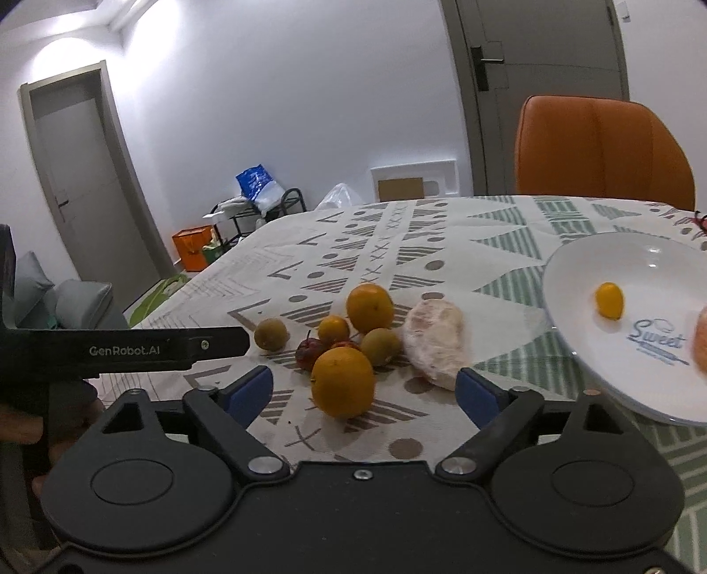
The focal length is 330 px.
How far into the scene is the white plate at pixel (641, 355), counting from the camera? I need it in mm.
around 161 millimetres
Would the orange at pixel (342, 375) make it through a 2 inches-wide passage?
yes
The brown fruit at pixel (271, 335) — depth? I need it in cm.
around 25.9 centimetres
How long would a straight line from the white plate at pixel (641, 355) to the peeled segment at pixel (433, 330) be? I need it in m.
around 0.155 metres
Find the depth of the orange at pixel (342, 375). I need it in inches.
around 7.2 inches
